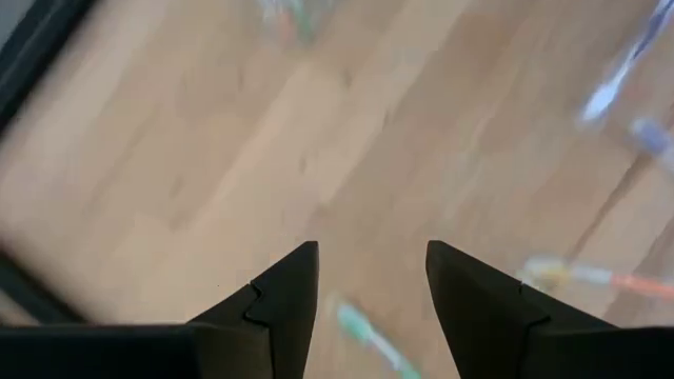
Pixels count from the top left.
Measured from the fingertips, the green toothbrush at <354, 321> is 0.198 m away.
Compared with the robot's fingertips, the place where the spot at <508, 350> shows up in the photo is lower.
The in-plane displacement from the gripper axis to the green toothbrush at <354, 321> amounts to 0.002 m to the right and 0.144 m down.
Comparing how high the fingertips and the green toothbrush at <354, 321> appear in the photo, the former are higher.
